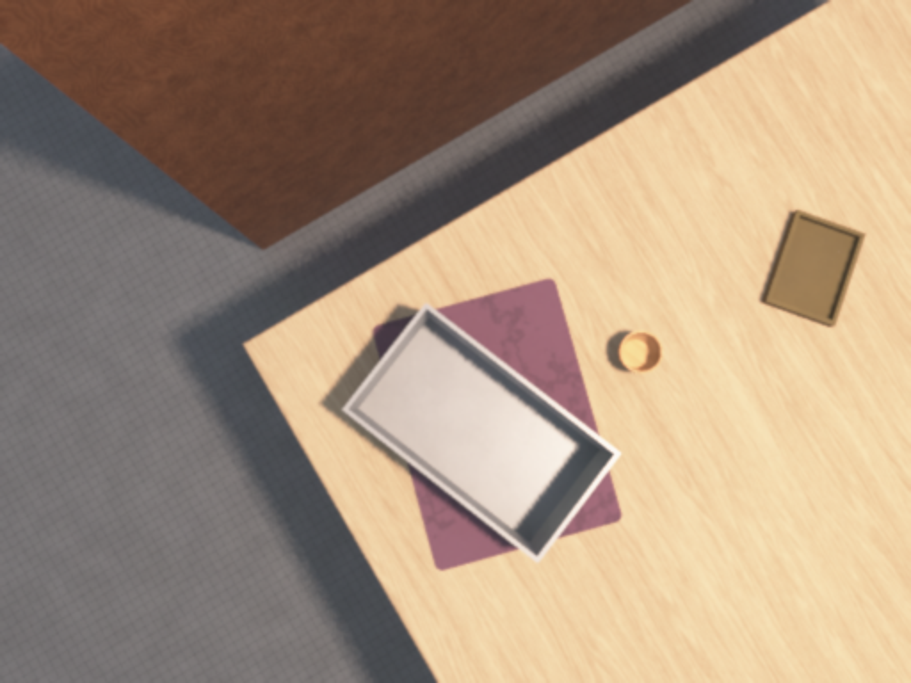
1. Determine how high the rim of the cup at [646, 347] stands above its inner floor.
3cm
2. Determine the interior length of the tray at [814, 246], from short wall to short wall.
10cm
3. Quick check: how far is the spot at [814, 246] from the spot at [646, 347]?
22cm
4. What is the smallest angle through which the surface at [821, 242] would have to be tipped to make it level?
0°
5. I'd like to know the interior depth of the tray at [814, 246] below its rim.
1cm
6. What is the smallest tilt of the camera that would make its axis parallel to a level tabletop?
86°
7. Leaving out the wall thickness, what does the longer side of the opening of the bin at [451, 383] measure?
24cm
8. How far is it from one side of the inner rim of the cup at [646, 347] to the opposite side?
4cm
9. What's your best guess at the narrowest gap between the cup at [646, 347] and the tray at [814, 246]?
13cm
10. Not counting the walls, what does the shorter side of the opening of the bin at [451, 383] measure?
13cm
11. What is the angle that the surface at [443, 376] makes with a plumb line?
90°
